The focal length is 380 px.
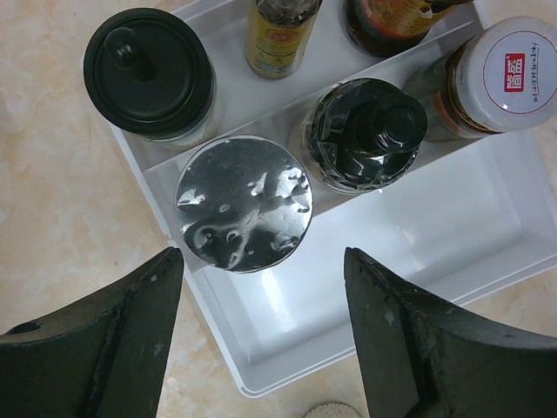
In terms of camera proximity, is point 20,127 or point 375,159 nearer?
point 375,159

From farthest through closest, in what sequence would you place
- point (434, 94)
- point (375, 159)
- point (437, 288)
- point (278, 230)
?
1. point (437, 288)
2. point (434, 94)
3. point (375, 159)
4. point (278, 230)

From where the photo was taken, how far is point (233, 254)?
15.0 centimetres

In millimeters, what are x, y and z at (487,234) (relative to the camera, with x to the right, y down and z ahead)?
(177, 22, 324)

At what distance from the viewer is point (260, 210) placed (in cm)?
15.0

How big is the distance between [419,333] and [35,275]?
315 mm

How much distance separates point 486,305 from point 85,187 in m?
0.351

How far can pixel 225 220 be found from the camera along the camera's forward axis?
14.9cm

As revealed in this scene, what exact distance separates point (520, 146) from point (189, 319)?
0.290m

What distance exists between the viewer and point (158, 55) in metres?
0.180

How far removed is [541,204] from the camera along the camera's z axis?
0.289 meters

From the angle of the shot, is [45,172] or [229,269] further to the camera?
[45,172]

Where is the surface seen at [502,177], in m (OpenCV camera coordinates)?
(0.187, -0.027, 0.320)

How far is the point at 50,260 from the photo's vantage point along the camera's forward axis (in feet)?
0.970

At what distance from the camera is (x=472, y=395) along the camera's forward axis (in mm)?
62

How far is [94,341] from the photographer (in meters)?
0.069

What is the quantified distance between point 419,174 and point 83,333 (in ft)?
0.960
